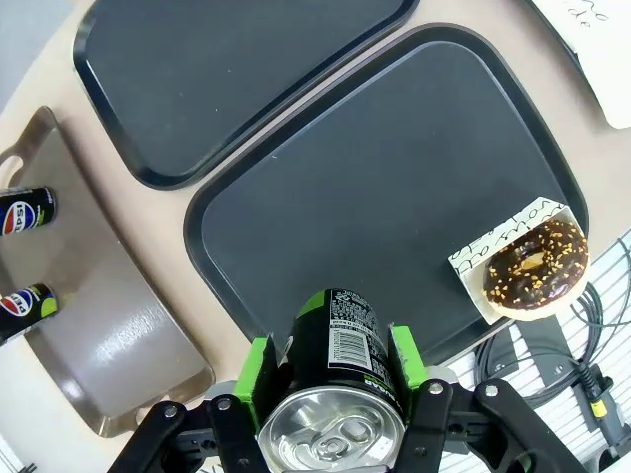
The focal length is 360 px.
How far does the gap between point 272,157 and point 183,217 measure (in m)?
0.109

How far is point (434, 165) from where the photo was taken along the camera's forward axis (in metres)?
0.296

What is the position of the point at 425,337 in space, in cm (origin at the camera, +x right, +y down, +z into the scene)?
(10.6, 9.7, 32.8)

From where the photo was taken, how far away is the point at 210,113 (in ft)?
1.040

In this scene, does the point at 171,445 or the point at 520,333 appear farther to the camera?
the point at 520,333

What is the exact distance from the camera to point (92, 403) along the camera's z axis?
42.7 centimetres

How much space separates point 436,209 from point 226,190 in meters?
0.191

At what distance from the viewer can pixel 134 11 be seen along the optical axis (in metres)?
0.306

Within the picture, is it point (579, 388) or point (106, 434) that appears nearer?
point (106, 434)

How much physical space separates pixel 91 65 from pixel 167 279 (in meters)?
0.263

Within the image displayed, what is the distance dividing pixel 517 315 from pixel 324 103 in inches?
9.16

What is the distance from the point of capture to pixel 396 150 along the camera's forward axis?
0.980 ft

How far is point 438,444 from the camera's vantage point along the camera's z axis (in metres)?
0.077

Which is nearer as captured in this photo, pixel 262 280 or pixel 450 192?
pixel 450 192

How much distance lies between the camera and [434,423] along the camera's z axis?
3.32 inches

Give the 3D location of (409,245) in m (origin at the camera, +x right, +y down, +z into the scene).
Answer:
(0.083, 0.008, 0.313)

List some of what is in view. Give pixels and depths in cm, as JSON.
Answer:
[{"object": "dark can", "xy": [336, 337], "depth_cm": 13.6}]

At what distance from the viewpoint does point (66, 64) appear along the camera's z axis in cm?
33.1
